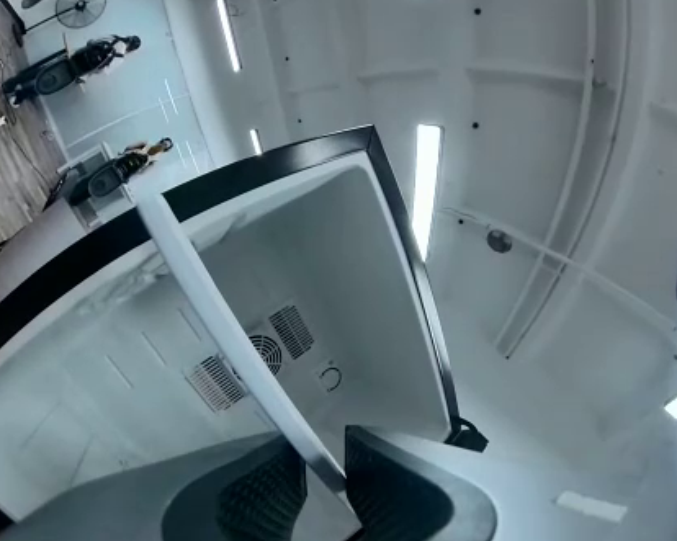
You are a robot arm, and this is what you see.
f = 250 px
**Question:** how far the spot at pixel <210, 381> from the fridge at <334, 277>
I need it in meters.
**Answer:** 0.242

**Question:** Does the spot at pixel <486, 407> lie farther from the camera than the fridge at <334, 277>? Reply YES or NO.
**Answer:** YES.

**Question:** Distance of the spot at pixel <496, 406> relative to the spot at pixel <244, 162> (meters)?
**Answer:** 3.035

**Question:** Quick check: how far is the spot at pixel <277, 360> from the spot at pixel <486, 407> (meters)?
**Answer:** 2.771

